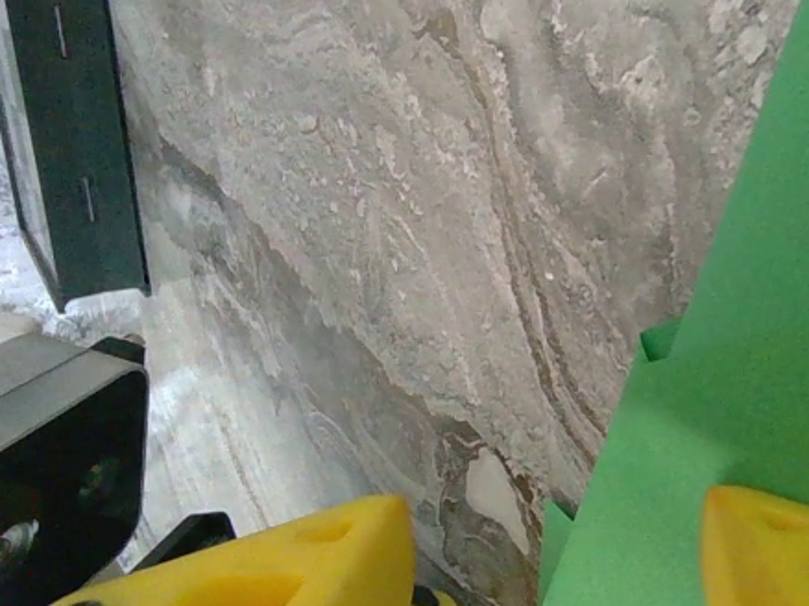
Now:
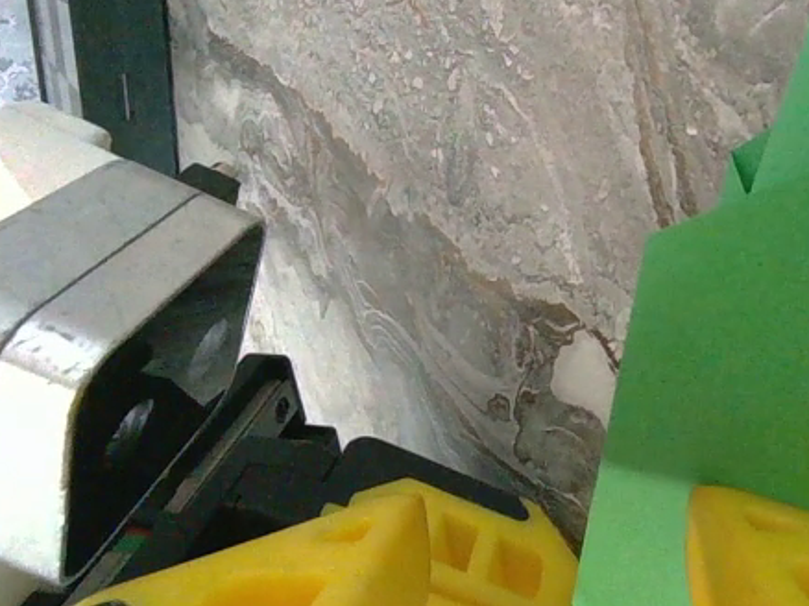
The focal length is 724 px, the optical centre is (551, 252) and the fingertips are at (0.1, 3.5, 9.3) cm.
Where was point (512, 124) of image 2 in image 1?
[411, 254]
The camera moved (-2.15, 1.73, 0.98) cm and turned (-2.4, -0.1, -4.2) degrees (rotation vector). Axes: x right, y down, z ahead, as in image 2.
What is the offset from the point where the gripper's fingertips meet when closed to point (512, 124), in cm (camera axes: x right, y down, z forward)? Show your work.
Same point in image 1: (411, 254)
Lens distortion: small
Without the rotation = (411, 254) rotated by (2.4, 0.1, 4.2) degrees = (414, 213)
Parallax in x = 414 − 512 = -98 px
Pixels from centre = 414 − 551 = -137 px
Depth = (focal length × move right − pixels from centre × move ahead) / parallax = (724 × (-2.15) − (-137) × 0.98) / (-98) = (-1556.6 − (-134.26)) / (-98) = -1422.34 / (-98) = 14.5 cm
Right of the camera = (x − centre x) × depth / focal length = (512 − 551) × 14.5 / 724 = -0.8 cm
Down from the camera = (y − centre y) × depth / focal length = (124 − 252) × 14.5 / 724 = -2.6 cm
Offset = (right, down, depth) − fingertips = (-0.8, -2.6, 14.5) − (0.1, 3.5, 9.3) = (-0.9, -6.1, 5.2) cm
Between the fingers? no
